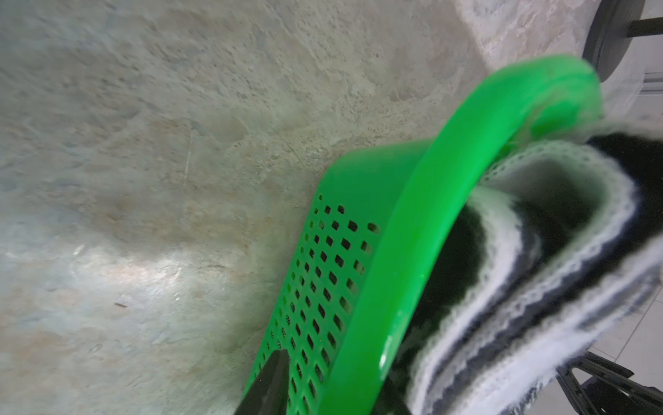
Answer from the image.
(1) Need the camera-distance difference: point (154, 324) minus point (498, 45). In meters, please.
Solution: -0.086 m.
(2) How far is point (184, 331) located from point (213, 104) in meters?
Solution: 0.110 m.
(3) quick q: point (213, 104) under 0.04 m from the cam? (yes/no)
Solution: No.
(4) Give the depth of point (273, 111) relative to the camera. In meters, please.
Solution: 0.120 m.
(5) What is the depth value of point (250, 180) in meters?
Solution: 0.124 m.
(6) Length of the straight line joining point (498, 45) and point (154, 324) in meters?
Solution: 0.300 m.
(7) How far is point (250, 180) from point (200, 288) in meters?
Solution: 0.060 m.
